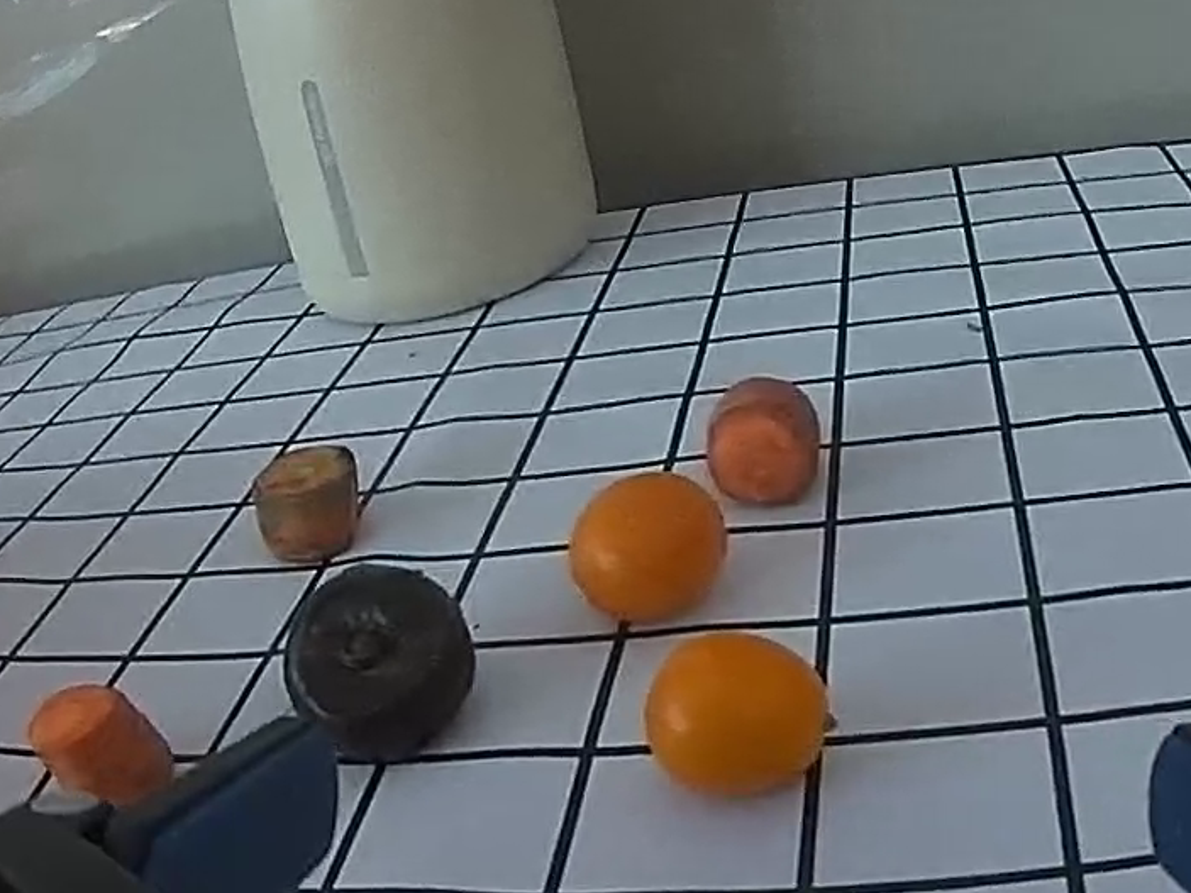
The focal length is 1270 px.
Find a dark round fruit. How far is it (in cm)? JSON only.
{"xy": [376, 641], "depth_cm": 25.6}
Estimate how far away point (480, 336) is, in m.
0.467
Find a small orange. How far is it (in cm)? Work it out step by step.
Position in the image: (736, 709)
Edges: (644, 714), (827, 714)
Apparent size = 827 − 644 = 183 px
Real size ≈ 3.4 cm
Distance from the camera = focal length × real size / apparent size = 1270 × 3.4 / 183 = 23.6 cm
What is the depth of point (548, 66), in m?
0.483
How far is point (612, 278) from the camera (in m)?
0.493
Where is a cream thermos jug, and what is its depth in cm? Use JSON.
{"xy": [397, 29], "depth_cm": 43.8}
